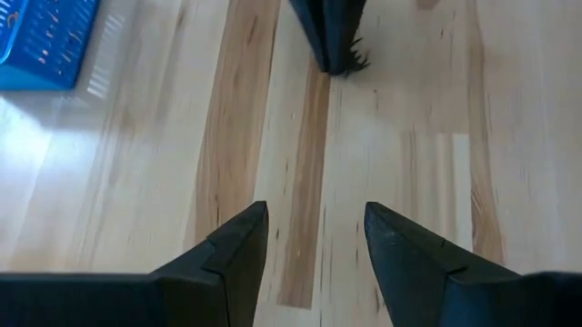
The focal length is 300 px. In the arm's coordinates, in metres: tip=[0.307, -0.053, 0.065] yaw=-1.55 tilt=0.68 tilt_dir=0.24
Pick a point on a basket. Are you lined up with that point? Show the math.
Basket: pixel (45, 25)
Spot straight below the gripper: (332, 233)
Gap right in the image ≈ -0.199 m
Gap up in the image ≈ 0.150 m
Image right, in the arm's axes = (cos(yaw), sin(yaw)) = (cos(-1.55), sin(-1.55)) = (0.021, -1.000)
Image up, in the arm's axes = (-sin(yaw), cos(yaw)) = (1.000, 0.021)
Move = gap right × image right + gap up × image up = -0.199 × (0.021, -1.000) + 0.150 × (1.000, 0.021) = (0.146, 0.202) m
New position = tip + move = (0.307, -0.053) + (0.146, 0.202) = (0.453, 0.149) m
Distance to move = √(0.146² + 0.202²) = 0.249 m
Lined up (within 0.02 m)? 0.249 ≥ 0.02, so no
